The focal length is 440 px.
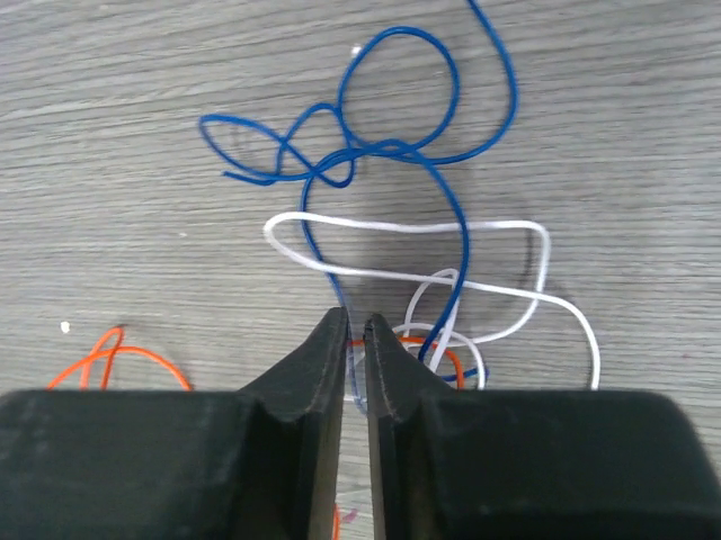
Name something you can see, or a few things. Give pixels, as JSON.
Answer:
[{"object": "blue cable", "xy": [383, 146]}, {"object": "white cable", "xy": [451, 228]}, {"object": "orange cable", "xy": [113, 354]}]

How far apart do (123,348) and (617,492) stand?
19.9 cm

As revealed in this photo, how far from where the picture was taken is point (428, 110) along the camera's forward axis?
0.133m

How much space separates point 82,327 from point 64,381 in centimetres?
3.4

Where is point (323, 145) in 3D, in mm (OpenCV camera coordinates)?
(-12, -40, 144)

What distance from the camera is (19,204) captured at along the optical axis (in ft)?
0.604

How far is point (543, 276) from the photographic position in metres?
0.136

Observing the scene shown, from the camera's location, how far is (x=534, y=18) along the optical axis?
0.119 m

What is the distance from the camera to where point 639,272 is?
0.423 feet

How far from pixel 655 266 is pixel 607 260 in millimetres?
13

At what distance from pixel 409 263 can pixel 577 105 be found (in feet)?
0.220

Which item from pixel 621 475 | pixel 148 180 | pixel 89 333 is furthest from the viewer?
pixel 89 333

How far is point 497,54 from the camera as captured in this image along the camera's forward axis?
0.406ft

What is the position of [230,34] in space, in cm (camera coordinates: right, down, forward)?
(-4.3, -7.7, 14.2)

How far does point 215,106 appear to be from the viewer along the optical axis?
150 millimetres

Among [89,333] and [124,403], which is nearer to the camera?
[124,403]

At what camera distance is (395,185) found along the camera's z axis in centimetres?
14.1
